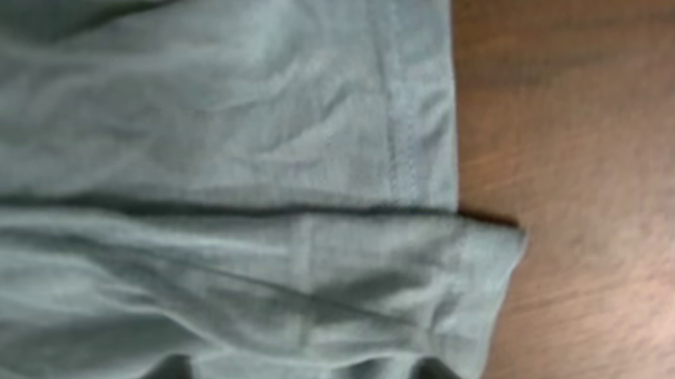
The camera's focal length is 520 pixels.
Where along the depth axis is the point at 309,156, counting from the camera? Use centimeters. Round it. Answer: 17
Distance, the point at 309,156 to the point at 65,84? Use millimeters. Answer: 87
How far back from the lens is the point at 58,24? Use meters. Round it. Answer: 0.17
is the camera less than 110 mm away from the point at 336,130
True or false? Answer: false
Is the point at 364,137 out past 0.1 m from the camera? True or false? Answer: true
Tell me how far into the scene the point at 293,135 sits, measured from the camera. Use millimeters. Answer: 171
